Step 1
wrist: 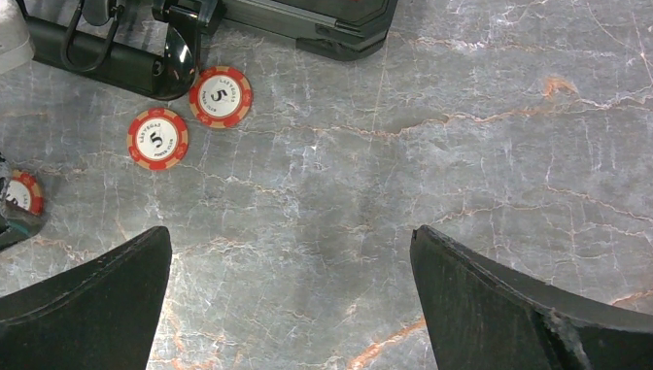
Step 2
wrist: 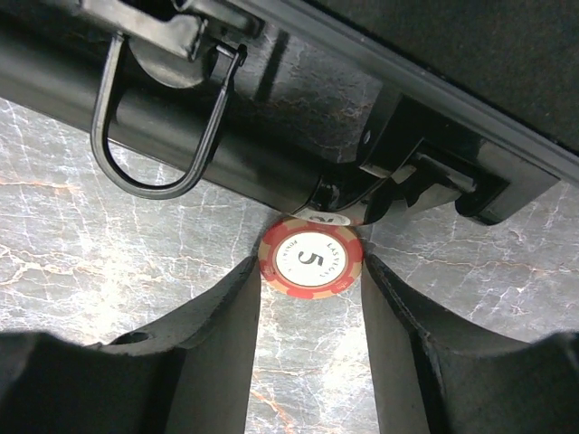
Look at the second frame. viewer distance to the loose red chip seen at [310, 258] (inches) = 5.6
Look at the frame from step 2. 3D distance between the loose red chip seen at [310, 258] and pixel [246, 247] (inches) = 1.0
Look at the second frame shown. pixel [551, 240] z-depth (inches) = 5.5
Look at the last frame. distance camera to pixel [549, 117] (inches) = 2.5
